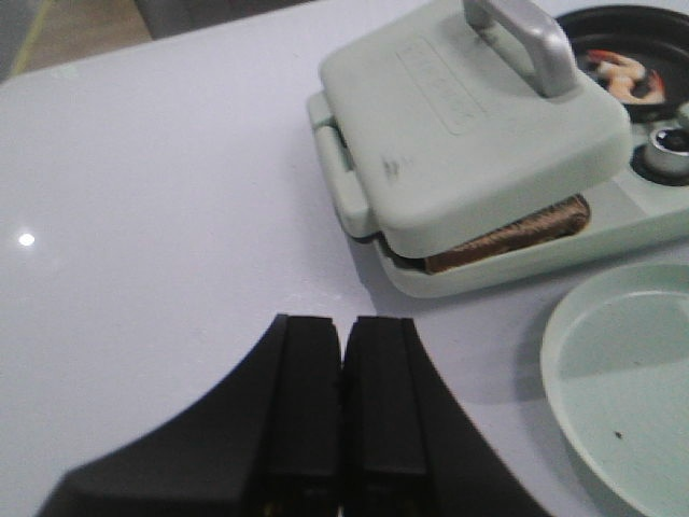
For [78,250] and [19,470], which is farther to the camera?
[78,250]

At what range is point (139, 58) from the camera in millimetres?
764

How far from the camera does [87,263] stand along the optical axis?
1.591 feet

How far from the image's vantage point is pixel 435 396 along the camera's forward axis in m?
0.087

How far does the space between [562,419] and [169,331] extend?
28.9 cm

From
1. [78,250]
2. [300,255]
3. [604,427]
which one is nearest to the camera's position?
[604,427]

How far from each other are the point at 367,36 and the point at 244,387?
0.444 m

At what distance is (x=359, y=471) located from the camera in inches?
2.87

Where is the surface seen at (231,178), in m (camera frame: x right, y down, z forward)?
(-0.117, -0.058, 0.545)

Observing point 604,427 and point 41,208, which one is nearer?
point 604,427

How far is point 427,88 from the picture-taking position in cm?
39.2

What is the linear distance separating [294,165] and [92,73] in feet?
1.313

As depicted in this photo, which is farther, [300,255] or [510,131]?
[300,255]

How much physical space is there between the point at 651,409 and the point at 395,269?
0.174 metres

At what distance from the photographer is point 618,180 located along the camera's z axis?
0.380 meters

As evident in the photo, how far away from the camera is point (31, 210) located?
0.553 m

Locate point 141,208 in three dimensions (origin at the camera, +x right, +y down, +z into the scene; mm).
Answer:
(-204, -26, 531)

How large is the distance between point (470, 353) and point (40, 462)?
30.0cm

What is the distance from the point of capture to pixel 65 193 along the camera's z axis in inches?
22.28

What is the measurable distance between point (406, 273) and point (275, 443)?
0.276 metres

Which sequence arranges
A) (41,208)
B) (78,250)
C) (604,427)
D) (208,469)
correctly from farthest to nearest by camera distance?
(41,208)
(78,250)
(604,427)
(208,469)

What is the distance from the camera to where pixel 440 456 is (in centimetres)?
7.3

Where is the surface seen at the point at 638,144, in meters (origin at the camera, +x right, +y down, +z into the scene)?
(0.222, -0.068, 0.404)
